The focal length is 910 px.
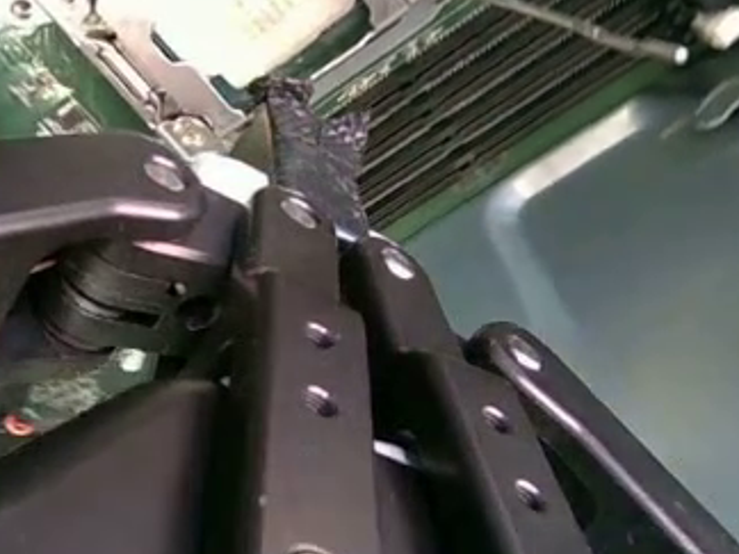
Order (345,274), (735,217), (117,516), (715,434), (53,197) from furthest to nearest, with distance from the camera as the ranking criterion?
(735,217) > (715,434) > (345,274) > (53,197) > (117,516)

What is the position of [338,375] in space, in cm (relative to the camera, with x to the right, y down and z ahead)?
(-0.3, 0.9, 8.9)

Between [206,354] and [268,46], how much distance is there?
0.426 ft

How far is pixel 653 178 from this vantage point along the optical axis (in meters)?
0.237

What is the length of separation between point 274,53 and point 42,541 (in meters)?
0.174

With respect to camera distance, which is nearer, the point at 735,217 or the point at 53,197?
the point at 53,197

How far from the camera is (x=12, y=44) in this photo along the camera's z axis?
21.3cm

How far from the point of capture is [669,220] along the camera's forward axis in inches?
8.87

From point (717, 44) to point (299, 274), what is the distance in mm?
165

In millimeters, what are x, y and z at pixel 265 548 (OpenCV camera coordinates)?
(-7, 19, 65)

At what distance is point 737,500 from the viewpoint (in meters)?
0.172

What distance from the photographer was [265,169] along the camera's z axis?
0.142 metres

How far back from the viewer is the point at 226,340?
10.0 centimetres

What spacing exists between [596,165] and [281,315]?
0.177 metres

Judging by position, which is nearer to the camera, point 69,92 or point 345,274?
point 345,274

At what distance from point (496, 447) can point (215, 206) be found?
0.166ft

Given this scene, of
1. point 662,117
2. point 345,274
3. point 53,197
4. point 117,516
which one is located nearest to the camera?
point 117,516

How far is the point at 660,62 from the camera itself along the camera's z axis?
250 millimetres

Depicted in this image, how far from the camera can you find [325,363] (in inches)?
3.52

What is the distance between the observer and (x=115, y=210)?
0.323 feet

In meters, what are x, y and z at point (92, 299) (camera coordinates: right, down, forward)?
(-0.033, 0.003, 0.104)

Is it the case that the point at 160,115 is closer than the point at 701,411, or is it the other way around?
the point at 701,411

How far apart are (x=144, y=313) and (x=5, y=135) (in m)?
0.142
